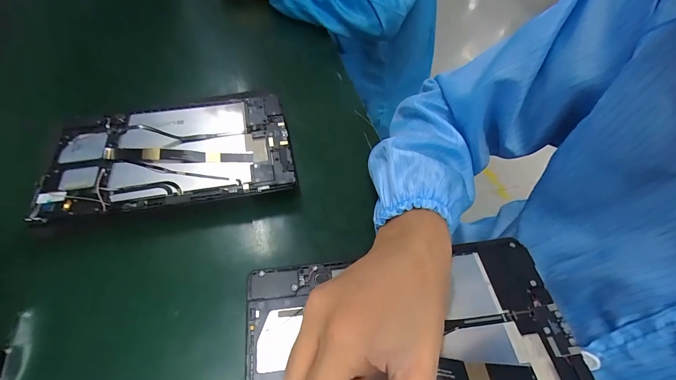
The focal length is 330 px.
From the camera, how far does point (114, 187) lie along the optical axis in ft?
1.041

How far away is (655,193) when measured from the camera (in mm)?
218

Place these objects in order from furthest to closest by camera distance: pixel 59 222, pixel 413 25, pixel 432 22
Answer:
pixel 432 22 → pixel 413 25 → pixel 59 222

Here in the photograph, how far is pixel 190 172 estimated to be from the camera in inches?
13.07

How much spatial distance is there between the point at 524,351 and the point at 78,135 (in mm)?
466

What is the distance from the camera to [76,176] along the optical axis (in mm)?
323

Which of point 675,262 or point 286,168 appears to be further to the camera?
point 286,168

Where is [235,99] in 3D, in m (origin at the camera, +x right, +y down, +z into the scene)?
(-0.124, -0.110, 0.396)

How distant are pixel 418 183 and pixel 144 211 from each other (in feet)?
0.806

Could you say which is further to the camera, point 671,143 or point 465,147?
point 465,147

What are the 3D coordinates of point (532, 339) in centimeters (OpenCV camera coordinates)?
(14.6, 11.2, 24.4)

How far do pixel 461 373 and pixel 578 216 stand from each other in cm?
15.8

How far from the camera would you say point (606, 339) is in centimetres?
23.5

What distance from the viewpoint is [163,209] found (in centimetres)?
30.1

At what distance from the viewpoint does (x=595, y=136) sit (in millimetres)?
234

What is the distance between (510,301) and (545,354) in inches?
1.61

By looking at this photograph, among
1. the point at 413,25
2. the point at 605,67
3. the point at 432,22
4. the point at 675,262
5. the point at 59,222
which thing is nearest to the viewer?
the point at 675,262

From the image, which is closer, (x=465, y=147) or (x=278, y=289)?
(x=278, y=289)

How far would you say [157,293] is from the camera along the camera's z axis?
28.3 centimetres

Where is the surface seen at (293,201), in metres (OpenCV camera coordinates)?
(-0.045, 0.012, 0.329)

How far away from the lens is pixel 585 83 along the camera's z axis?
237 mm

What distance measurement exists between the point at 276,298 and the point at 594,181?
0.259m

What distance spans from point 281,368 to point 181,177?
206 millimetres
